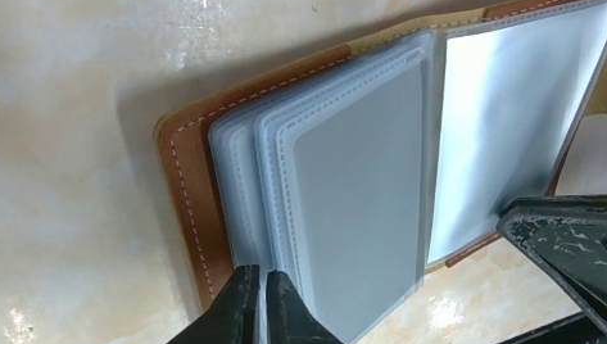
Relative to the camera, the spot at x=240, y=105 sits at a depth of 136 mm.
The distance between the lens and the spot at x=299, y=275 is 151 mm.
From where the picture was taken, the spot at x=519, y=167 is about 213 mm away.
